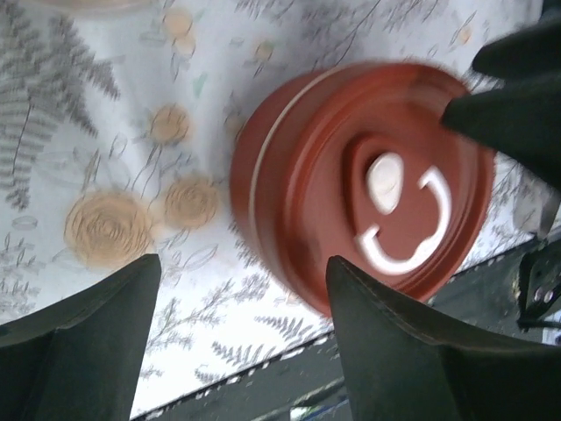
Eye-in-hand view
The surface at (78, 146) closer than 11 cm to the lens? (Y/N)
N.
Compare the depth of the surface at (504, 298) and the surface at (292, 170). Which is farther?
The surface at (504, 298).
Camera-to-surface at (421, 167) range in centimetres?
16.3 cm.
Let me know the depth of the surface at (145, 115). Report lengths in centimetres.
16.6 cm.
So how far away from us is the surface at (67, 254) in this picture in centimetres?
16.7 cm.
